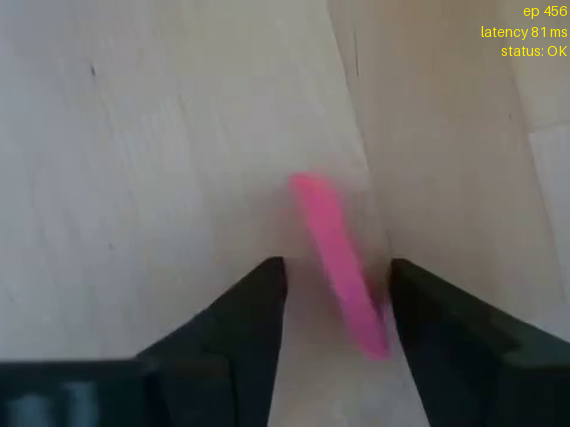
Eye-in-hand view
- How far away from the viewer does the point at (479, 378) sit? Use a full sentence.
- The range from the camera to the point at (479, 378) is 61 millimetres.
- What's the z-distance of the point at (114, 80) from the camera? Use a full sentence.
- The point at (114, 80) appears at a camera distance of 96 millimetres.
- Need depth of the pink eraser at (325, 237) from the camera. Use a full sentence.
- The camera sees the pink eraser at (325, 237) at a depth of 97 millimetres.
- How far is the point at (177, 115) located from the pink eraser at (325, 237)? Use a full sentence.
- Measured point to point, the point at (177, 115) and the pink eraser at (325, 237) are 48 millimetres apart.
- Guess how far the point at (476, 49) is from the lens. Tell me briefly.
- The depth of the point at (476, 49) is 94 millimetres.
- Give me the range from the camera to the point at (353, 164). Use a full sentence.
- Looking through the camera, the point at (353, 164) is about 96 millimetres away.
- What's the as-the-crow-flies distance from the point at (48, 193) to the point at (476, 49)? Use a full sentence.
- The point at (48, 193) and the point at (476, 49) sit about 113 millimetres from each other.
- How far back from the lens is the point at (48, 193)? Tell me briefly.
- The point at (48, 193) sits 98 millimetres from the camera.
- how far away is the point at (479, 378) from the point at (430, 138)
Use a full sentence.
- The vector from the point at (430, 138) to the point at (479, 378) has a length of 58 millimetres.
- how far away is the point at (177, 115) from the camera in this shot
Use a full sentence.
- The image puts the point at (177, 115) at a depth of 96 millimetres.
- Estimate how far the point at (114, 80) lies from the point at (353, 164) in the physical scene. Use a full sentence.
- The distance separating the point at (353, 164) and the point at (114, 80) is roughly 62 millimetres.
